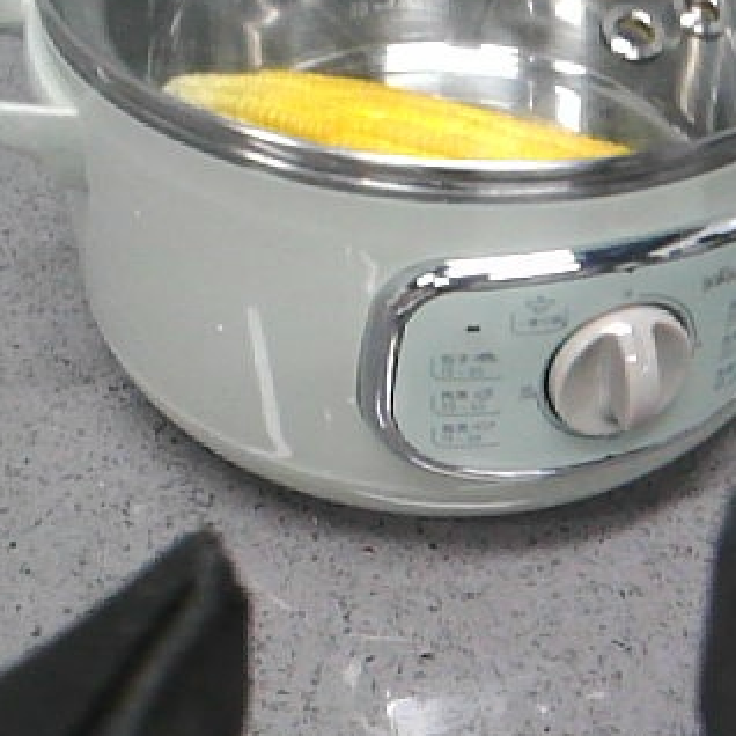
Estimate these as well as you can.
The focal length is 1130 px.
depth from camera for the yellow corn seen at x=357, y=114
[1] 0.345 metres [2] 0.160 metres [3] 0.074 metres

1

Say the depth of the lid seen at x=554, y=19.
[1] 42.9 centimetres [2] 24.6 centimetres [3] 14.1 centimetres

1

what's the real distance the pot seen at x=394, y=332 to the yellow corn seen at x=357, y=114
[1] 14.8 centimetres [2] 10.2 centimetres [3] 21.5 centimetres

2

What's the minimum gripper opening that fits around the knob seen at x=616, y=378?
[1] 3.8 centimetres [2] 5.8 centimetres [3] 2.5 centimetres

1

